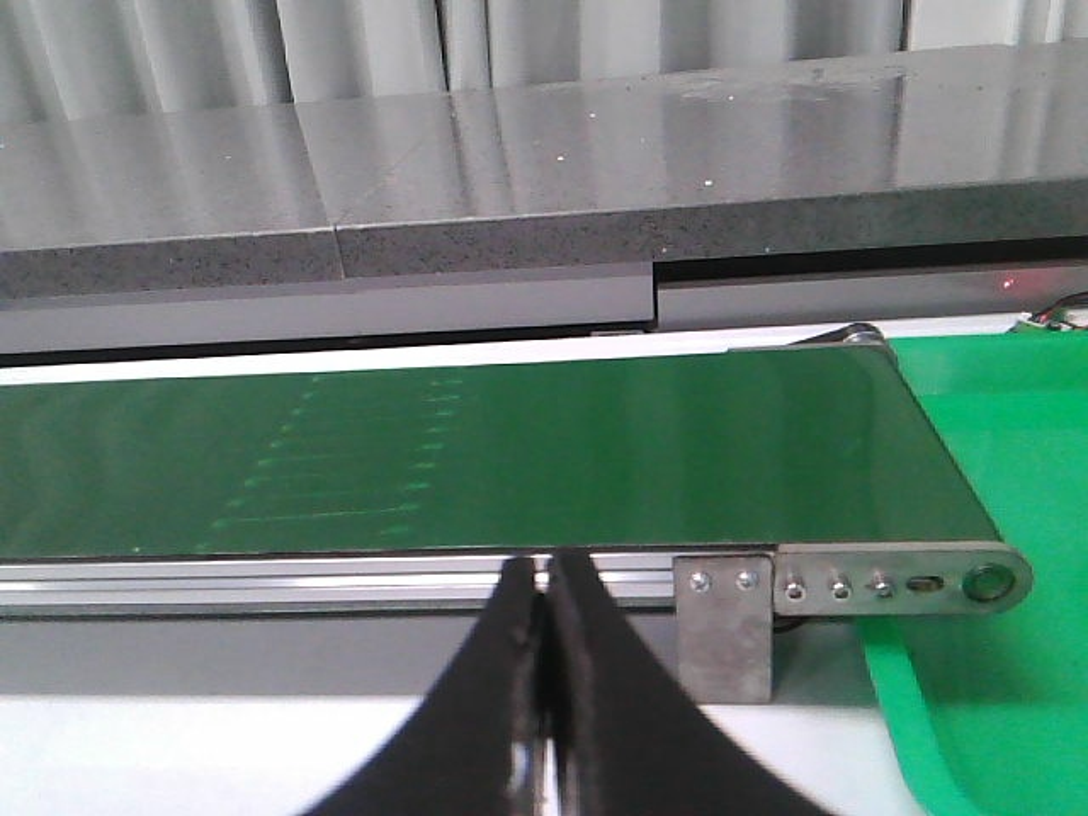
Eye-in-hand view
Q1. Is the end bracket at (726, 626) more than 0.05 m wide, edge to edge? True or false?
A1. false

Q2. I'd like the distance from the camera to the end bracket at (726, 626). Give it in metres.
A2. 0.301 m

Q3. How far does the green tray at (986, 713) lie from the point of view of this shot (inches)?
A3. 11.8 in

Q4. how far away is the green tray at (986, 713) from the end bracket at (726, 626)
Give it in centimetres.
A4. 9.7 cm

